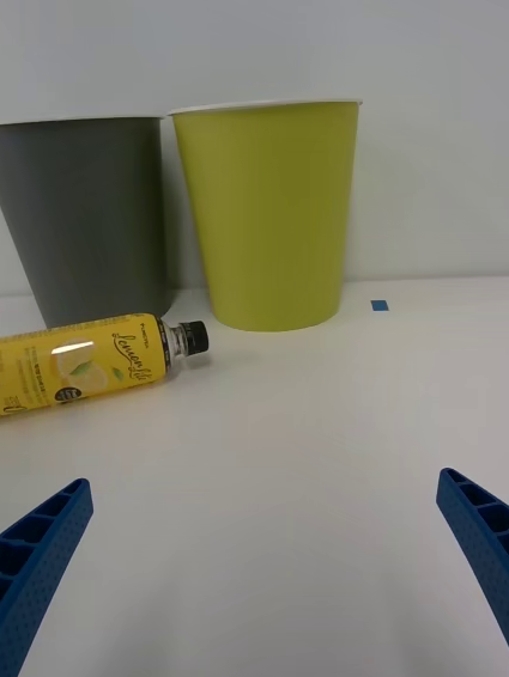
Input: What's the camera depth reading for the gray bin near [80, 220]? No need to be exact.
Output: 49 cm
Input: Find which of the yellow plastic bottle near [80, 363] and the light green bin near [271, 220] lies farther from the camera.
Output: The light green bin
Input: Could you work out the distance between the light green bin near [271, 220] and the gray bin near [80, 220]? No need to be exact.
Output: 20 cm
